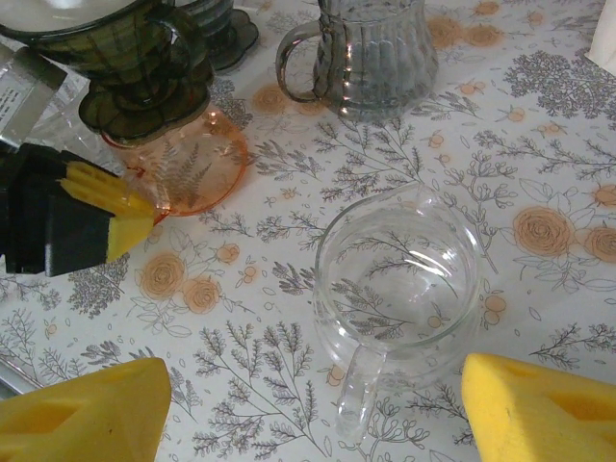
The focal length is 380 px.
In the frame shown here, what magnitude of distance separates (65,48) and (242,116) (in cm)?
18.8

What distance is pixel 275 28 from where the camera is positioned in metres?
0.411

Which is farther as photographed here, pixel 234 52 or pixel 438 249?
pixel 234 52

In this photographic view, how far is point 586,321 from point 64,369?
14.75 inches

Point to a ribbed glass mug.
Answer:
(375, 43)

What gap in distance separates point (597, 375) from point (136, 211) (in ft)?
1.022

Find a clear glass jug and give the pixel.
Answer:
[399,274]

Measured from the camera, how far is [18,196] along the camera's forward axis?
208 mm

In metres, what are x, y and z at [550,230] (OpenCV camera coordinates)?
(0.171, 0.000, 0.265)

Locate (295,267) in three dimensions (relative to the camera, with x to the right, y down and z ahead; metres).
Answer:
(-0.012, 0.028, 0.290)

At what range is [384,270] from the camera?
0.276 meters

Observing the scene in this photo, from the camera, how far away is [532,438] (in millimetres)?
66

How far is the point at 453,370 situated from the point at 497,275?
0.236 ft

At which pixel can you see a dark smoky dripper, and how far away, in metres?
(130, 58), 0.205 metres

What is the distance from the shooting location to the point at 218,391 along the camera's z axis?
0.261m

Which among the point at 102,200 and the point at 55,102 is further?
the point at 55,102

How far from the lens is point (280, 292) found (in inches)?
11.16

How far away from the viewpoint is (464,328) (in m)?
0.249

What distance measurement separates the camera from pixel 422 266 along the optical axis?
0.892 ft
